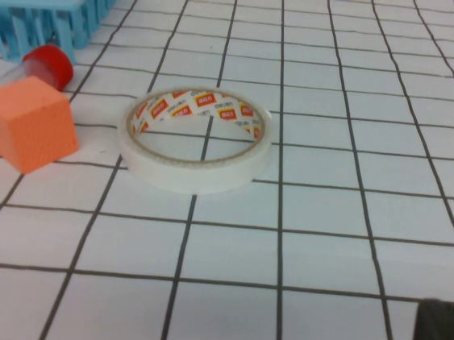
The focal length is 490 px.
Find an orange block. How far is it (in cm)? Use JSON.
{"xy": [38, 136], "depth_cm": 30.1}
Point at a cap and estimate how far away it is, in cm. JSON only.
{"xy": [49, 54], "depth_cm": 37.0}
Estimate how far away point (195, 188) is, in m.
0.306
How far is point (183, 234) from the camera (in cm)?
28.3
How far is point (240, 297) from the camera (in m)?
0.254
